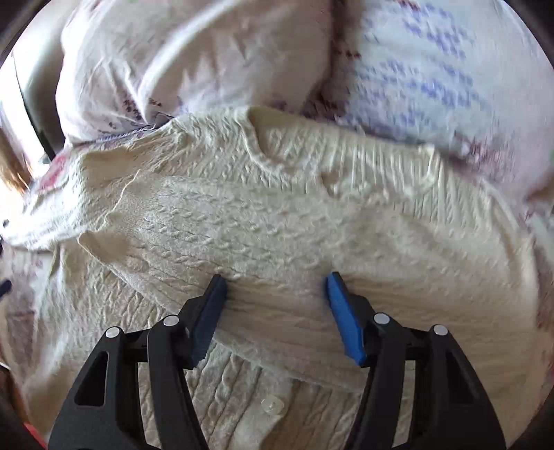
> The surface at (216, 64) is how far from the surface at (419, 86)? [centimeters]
about 18.9 cm
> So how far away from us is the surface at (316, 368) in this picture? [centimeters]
about 9.3 cm
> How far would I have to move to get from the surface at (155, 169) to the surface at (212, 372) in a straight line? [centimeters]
about 19.0 cm
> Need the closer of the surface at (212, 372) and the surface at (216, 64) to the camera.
the surface at (212, 372)
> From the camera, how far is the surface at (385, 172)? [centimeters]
about 17.8 cm
